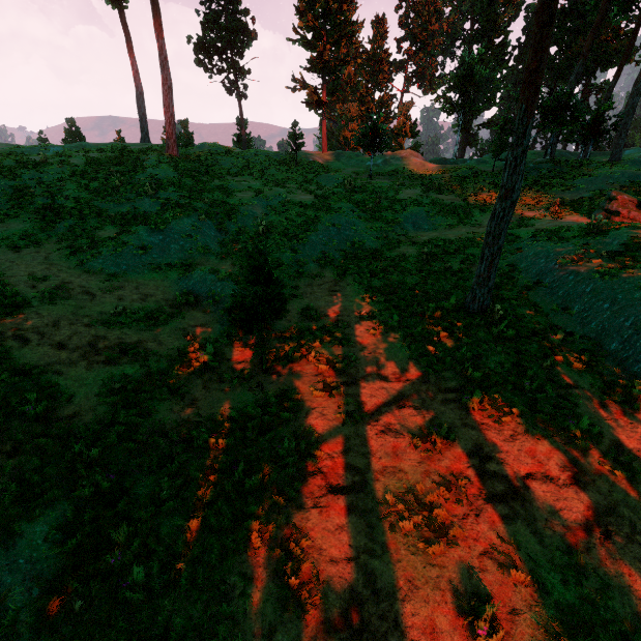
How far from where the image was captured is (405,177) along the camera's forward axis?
33.0 m

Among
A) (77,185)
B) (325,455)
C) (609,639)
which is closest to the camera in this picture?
(609,639)

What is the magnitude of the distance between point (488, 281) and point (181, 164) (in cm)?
2254

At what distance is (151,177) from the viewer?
21315 millimetres

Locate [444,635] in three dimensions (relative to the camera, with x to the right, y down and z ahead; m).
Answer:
(1.72, 4.37, 4.58)

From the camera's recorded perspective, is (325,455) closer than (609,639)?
No

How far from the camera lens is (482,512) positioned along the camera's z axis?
615 cm

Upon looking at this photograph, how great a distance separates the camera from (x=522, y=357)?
9.82 m

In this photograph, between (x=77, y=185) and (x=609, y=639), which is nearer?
(x=609, y=639)

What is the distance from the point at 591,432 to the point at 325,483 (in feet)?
20.5

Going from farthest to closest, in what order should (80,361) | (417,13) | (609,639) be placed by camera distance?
(417,13), (80,361), (609,639)

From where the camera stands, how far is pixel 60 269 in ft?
43.3

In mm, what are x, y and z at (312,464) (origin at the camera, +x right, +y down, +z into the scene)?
(-171, 2933, 6726)

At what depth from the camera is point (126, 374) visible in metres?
8.60

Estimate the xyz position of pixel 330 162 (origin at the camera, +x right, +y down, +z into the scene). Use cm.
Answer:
(119, -1846, 3879)

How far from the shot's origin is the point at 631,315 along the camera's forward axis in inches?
382

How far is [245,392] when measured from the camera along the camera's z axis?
8641 mm

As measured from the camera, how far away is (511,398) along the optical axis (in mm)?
8689

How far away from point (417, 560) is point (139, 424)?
6171 millimetres

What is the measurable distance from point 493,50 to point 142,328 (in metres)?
67.4

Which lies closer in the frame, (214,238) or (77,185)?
(214,238)

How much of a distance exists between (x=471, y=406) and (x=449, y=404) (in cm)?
52

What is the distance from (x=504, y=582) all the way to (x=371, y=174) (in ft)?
105
